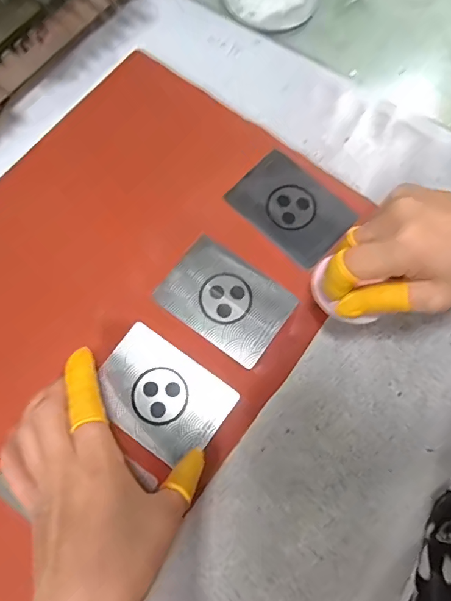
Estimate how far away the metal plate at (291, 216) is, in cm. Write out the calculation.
Edges: (248, 171), (334, 244)
Physical size ≈ 8.6 cm
Size in pixels = sqrt((334 - 248)^2 + (244 - 171)^2) = 113 px
Focal length ≈ 440 px
Distance = focal length * physical size / size in pixels = 440 * 8.6 / 113 = 33.5 cm
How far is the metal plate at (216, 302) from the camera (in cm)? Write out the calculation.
Edges: (177, 264), (275, 336)
Physical size ≈ 8.7 cm
Size in pixels = sqrt((275 - 177)^2 + (336 - 264)^2) = 122 px
Distance = focal length * physical size / size in pixels = 440 * 8.7 / 122 = 31.4 cm
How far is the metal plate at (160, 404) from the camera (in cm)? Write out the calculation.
Edges: (107, 357), (213, 436)
Physical size ≈ 8.8 cm
Size in pixels = sqrt((213 - 107)^2 + (436 - 357)^2) = 132 px
Distance = focal length * physical size / size in pixels = 440 * 8.8 / 132 = 29.3 cm
